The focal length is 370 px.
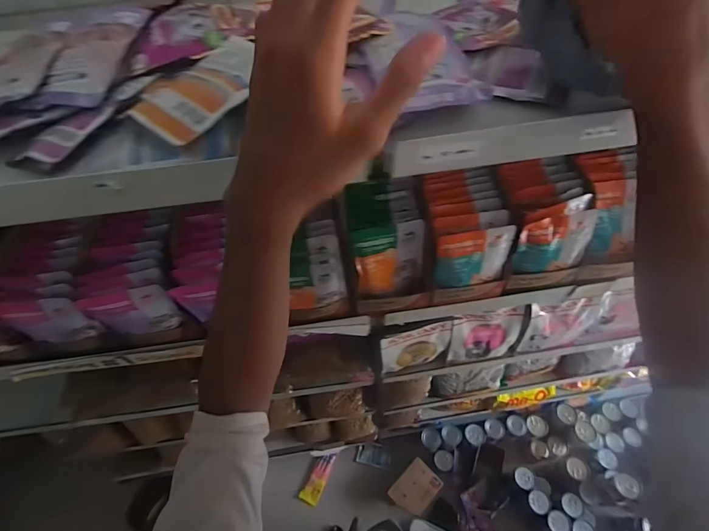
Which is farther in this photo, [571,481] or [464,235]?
[571,481]

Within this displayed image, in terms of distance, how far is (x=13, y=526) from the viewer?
1156mm

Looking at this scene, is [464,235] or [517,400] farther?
[517,400]

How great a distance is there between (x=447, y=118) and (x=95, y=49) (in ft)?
1.027

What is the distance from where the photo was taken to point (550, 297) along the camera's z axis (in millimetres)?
672

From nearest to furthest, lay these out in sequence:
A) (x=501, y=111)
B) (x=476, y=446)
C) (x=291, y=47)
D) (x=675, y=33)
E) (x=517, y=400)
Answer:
(x=291, y=47) < (x=675, y=33) < (x=501, y=111) < (x=517, y=400) < (x=476, y=446)

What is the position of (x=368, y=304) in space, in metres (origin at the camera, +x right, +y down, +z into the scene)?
(0.019, 0.053, 0.509)

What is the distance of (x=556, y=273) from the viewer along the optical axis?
1.677 ft

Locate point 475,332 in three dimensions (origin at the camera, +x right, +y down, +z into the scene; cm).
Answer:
(23.3, 12.9, 71.0)

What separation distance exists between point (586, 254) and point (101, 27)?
0.597 metres

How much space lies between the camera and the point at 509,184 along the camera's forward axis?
1.569ft

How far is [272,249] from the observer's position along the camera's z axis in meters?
0.254

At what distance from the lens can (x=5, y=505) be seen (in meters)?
1.178

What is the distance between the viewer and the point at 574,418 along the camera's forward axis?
1.356 meters

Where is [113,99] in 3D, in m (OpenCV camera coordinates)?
(-0.200, -0.137, 0.305)

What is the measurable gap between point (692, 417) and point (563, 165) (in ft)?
1.103

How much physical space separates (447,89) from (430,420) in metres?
1.309

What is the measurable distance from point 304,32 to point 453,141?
144 mm

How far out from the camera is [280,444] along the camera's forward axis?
45.20 inches

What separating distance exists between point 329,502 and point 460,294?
1275mm

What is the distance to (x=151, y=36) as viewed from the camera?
13.49 inches

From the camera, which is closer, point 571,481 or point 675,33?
point 675,33

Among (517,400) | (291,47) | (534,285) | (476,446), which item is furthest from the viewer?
(476,446)
